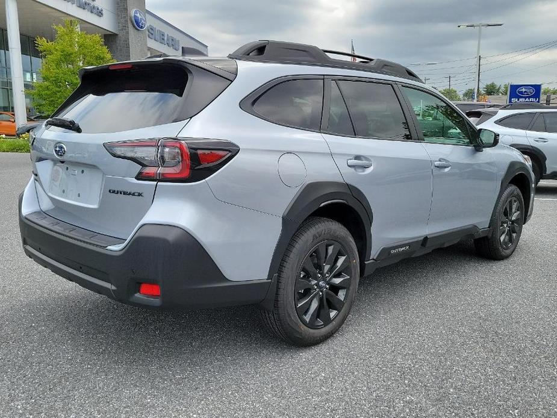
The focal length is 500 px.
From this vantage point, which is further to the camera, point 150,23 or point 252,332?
point 150,23

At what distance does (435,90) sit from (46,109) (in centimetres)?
1870

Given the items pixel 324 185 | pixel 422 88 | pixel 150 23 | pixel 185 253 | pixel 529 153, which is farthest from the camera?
pixel 150 23

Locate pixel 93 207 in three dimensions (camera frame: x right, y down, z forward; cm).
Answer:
(-102, -1, 272)

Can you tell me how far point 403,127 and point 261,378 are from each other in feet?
6.95

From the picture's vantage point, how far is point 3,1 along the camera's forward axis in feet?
85.1

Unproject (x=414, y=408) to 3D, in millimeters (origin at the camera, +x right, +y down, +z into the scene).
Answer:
(672, 986, 2453)

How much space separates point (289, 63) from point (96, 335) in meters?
2.14

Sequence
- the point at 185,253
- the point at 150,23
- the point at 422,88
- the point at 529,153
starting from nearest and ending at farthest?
the point at 185,253, the point at 422,88, the point at 529,153, the point at 150,23

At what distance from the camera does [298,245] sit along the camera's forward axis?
285 cm

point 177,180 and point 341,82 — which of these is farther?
point 341,82

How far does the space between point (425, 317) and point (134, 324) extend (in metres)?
2.07

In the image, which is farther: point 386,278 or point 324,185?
point 386,278

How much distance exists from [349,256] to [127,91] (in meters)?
1.70

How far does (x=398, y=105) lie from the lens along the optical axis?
380 cm

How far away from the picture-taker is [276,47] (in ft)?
10.1

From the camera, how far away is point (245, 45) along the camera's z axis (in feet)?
10.3

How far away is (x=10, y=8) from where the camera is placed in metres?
24.2

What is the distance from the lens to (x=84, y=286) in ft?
8.82

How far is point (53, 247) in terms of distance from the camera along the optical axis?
2.84m

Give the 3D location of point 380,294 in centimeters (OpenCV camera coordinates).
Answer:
(84, 70, 408)

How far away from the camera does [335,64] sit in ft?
11.1

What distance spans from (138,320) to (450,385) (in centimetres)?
207
